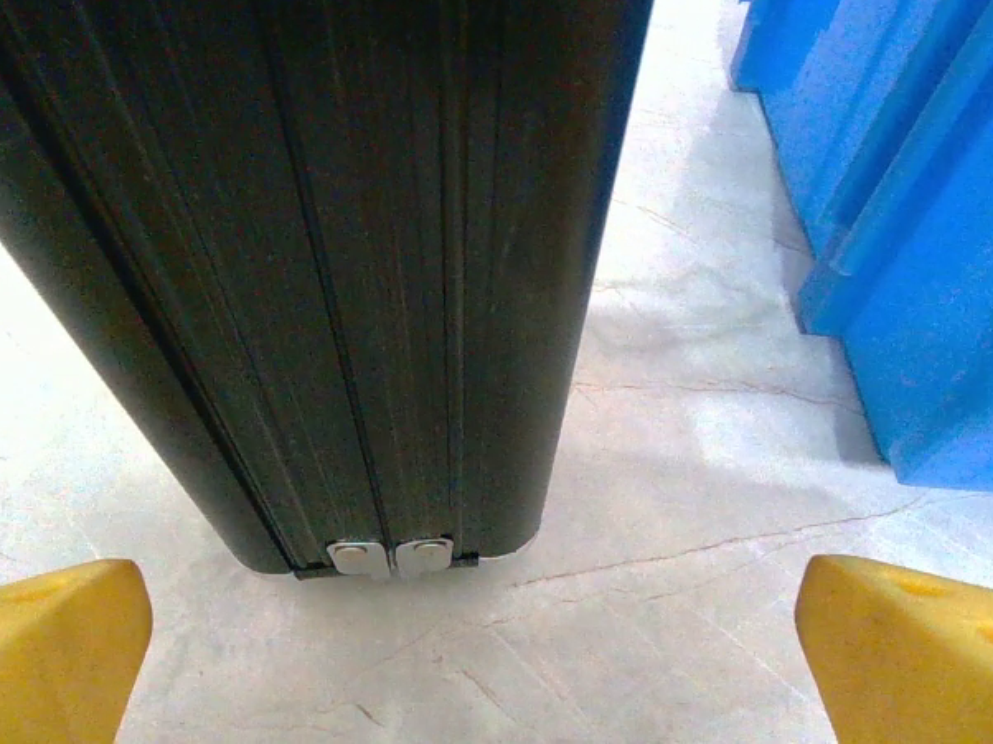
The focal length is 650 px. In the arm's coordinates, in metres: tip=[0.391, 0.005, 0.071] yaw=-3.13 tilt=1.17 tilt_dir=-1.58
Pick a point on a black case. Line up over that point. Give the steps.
Black case: at (301, 187)
Where the gripper would land: (461, 690)
Gap right in the image: about -0.019 m
Gap up in the image: about 0.022 m
Image right, in the arm's axes = (cos(yaw), sin(yaw)) = (cos(-3.13), sin(-3.13)) = (-1.000, -0.012)
Image up, in the arm's axes = (-sin(yaw), cos(yaw)) = (0.012, -1.000)
Move = gap right * image right + gap up * image up = -0.019 * (-1.000, -0.012) + 0.022 * (0.012, -1.000) = (0.019, -0.022) m
New position = tip + move = (0.391, 0.005) + (0.019, -0.022) = (0.410, -0.017) m
Length of the move = sqrt(0.019^2 + (-0.022)^2) = 0.029 m
Lined up to begin with (within 0.02 m)? 0.029 >= 0.02, so no
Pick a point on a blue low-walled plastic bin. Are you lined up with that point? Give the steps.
Blue low-walled plastic bin: at (868, 55)
Where the gripper would land: (461, 690)
Gap right in the image: about 0.107 m
Gap up in the image: about 0.136 m
Image right, in the arm's axes = (cos(yaw), sin(yaw)) = (cos(-3.13), sin(-3.13)) = (-1.000, -0.012)
Image up, in the arm's axes = (-sin(yaw), cos(yaw)) = (0.012, -1.000)
Move = gap right * image right + gap up * image up = 0.107 * (-1.000, -0.012) + 0.136 * (0.012, -1.000) = (-0.105, -0.137) m
New position = tip + move = (0.391, 0.005) + (-0.105, -0.137) = (0.286, -0.132) m
Length of the move = sqrt((-0.105)^2 + (-0.137)^2) = 0.173 m
Lined up (within 0.02 m)? 0.173 >= 0.02, so no
